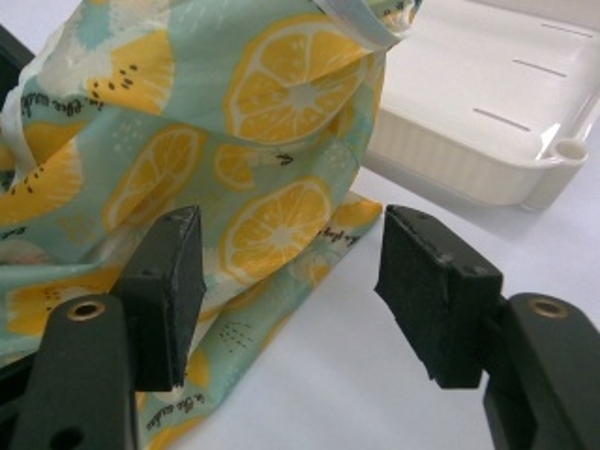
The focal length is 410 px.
Between the surface at (145,336) and the surface at (240,280), the lens is nearest to the surface at (145,336).
Between the surface at (449,47) and the surface at (300,227), the one more in the foreground is the surface at (300,227).
The range from the camera to the surface at (527,156) is 24.6 centimetres.
The surface at (254,420) lies at roughly 17.0 centimetres from the camera.
The surface at (145,336) lies at a distance from the surface at (224,302) of about 10.9 centimetres.
Seen from the camera, the surface at (224,302) lies at a depth of 17.7 centimetres.
